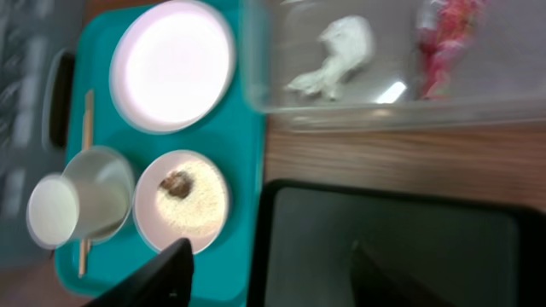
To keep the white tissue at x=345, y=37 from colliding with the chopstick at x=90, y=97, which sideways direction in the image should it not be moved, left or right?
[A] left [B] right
[A] left
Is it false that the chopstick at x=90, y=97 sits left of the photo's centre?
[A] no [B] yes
[A] no
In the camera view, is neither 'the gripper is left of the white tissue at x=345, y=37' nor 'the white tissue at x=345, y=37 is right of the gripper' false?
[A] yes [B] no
[A] yes
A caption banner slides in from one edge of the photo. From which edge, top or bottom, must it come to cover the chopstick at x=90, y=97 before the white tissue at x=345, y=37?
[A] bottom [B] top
[A] bottom
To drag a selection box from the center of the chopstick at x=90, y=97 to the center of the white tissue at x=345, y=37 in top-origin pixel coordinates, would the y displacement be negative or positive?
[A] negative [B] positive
[A] negative
